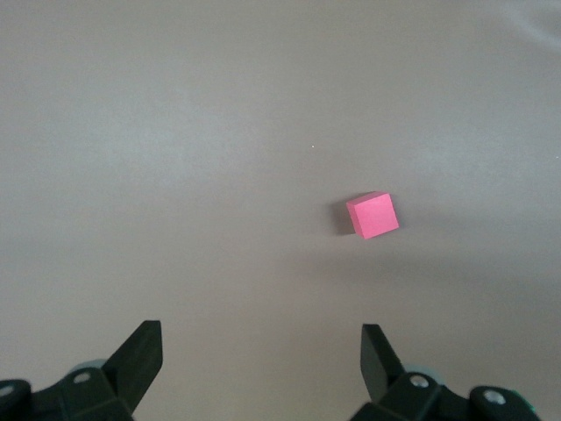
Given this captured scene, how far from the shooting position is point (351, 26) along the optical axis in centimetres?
56.5

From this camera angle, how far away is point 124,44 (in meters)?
0.561

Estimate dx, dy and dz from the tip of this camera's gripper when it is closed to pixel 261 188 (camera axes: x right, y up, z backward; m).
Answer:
(-0.027, 0.108, -0.429)

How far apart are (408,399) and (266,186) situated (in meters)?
0.511

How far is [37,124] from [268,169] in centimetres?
40.0

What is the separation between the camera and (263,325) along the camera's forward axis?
2.041 ft

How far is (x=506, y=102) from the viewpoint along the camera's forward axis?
0.584m

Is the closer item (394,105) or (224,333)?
(394,105)

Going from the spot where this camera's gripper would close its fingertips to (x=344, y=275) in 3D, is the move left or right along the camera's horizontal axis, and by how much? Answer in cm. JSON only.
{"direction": "right", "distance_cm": 12.0}

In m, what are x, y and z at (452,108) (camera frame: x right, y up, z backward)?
(0.293, 0.183, -0.584)

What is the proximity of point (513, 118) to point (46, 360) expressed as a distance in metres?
0.944

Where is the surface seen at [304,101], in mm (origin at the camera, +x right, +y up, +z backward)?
(36, 192, -578)

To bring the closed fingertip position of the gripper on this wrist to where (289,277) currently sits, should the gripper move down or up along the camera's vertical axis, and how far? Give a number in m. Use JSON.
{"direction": "down", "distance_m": 0.052}

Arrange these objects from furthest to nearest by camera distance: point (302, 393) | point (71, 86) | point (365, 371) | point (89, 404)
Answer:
point (302, 393)
point (71, 86)
point (365, 371)
point (89, 404)

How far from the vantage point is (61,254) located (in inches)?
23.54

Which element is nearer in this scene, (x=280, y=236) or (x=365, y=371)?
(x=365, y=371)

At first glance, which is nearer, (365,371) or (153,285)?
(365,371)

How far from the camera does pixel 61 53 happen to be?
22.03 inches

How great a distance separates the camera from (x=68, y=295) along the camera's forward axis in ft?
1.991

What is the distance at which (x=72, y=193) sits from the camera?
1.923 feet

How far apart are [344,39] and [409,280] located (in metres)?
0.436

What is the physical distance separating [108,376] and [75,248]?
57.3cm

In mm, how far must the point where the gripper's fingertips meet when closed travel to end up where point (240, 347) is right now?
502

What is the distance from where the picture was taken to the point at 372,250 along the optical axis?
2.002ft

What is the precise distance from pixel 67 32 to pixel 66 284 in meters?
0.431

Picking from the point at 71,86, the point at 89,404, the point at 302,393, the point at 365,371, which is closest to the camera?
the point at 89,404

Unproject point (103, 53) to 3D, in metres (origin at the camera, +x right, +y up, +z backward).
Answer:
(-0.299, 0.267, -0.562)
